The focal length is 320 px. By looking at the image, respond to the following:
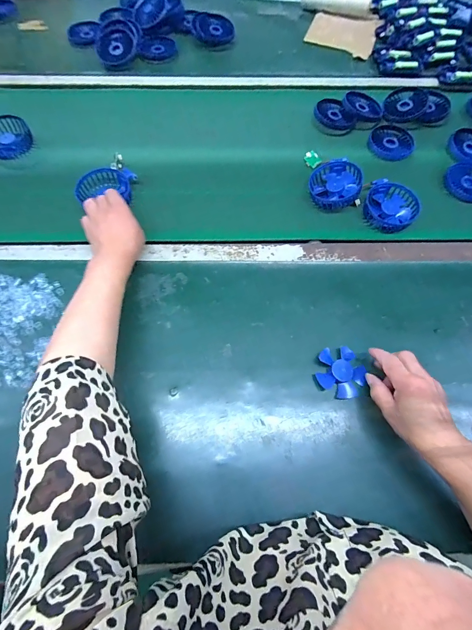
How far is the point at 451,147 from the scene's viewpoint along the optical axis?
62.6 centimetres

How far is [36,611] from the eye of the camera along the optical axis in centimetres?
17.7

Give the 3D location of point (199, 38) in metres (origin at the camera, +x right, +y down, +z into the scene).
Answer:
(-0.082, -0.617, 0.719)

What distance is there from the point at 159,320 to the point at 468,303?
479mm

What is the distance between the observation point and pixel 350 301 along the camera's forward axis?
0.504 m

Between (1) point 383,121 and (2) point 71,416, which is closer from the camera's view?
(2) point 71,416

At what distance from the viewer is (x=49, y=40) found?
0.839 meters

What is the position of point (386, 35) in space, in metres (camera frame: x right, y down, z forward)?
(0.348, -0.648, 0.745)

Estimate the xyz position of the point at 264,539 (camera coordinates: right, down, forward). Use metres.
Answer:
(0.027, 0.211, 0.303)

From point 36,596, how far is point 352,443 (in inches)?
14.06

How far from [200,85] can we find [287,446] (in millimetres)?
725

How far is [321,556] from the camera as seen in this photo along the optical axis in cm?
27.5

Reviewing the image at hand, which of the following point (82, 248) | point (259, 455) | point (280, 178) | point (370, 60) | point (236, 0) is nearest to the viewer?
point (259, 455)

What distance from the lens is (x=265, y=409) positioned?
17.17 inches

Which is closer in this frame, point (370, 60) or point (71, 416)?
point (71, 416)

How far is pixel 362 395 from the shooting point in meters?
0.444

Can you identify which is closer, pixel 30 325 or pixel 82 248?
pixel 30 325

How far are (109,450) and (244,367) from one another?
0.222 meters

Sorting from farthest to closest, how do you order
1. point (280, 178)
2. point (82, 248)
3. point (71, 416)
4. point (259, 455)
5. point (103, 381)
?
point (280, 178) → point (82, 248) → point (259, 455) → point (103, 381) → point (71, 416)

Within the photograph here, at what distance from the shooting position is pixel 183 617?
0.197 meters

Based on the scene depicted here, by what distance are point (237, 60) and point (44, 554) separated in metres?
0.903

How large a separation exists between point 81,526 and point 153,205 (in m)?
0.577

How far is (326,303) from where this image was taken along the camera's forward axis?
50.1 cm
